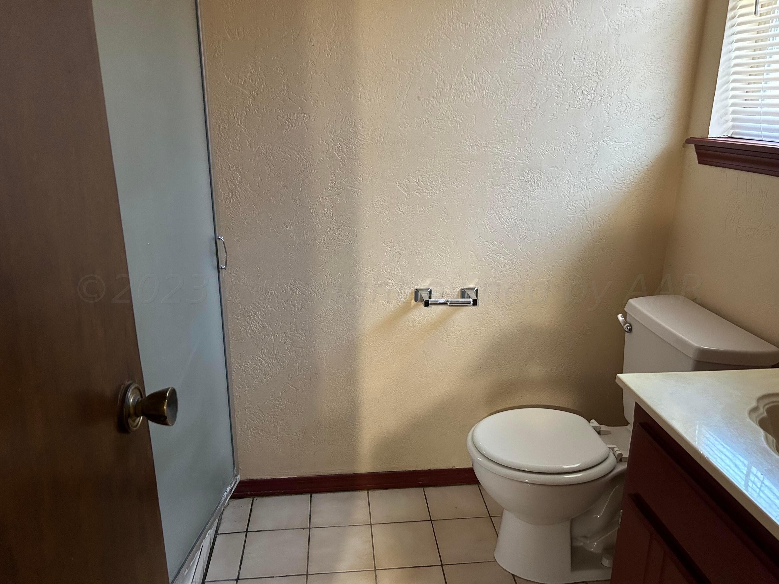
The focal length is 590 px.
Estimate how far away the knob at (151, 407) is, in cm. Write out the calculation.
Opposite edges: (118, 406), (178, 406)
Physical span ≈ 8.1 cm
Span in the image = 178 − 118 = 60 px
Depth = focal length × physical span / span in the image = 590 × 8.1 / 60 = 79.7 cm
